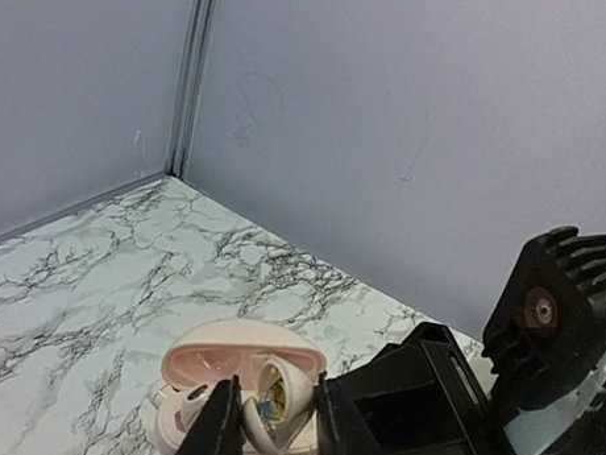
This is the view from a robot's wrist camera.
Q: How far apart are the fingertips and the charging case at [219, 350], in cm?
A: 3.0
